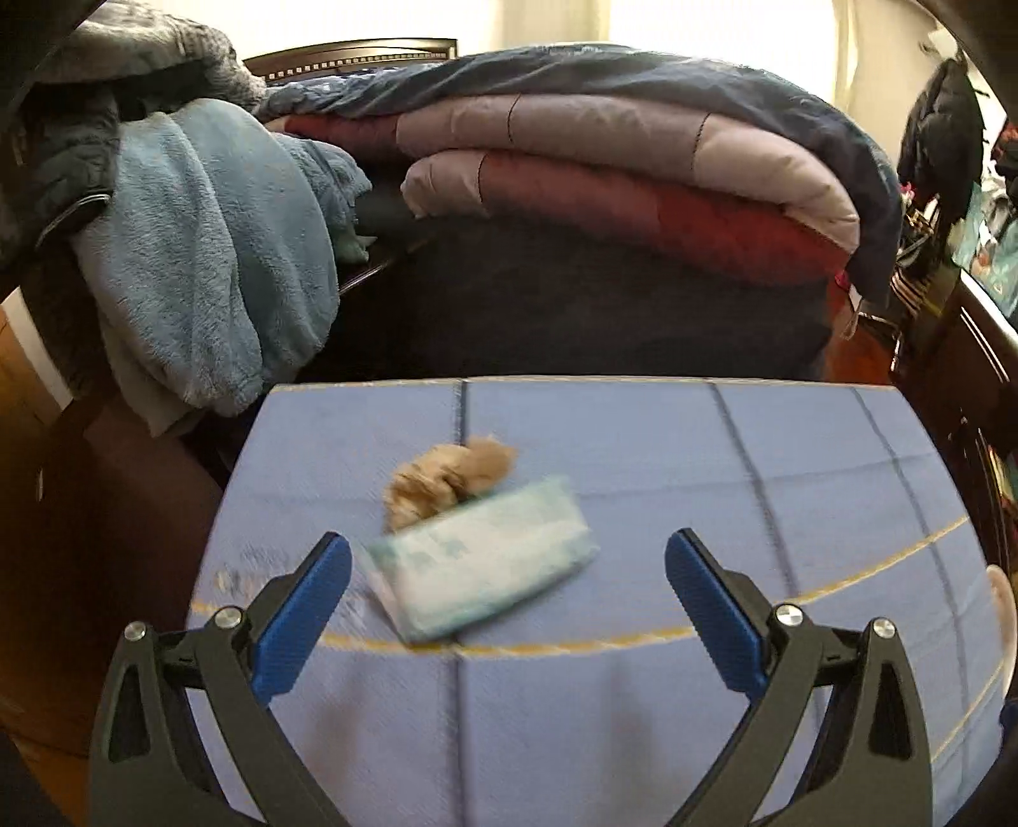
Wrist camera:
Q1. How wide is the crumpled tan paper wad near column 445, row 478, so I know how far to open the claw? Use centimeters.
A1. approx. 2.9 cm

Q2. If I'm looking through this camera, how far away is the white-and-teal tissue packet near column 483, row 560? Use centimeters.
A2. approx. 14.8 cm

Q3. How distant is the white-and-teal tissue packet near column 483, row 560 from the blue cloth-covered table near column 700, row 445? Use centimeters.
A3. approx. 14.3 cm

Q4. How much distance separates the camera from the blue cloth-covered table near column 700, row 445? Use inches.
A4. approx. 8.3 in

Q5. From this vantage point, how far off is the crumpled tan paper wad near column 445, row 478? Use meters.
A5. approx. 0.162 m

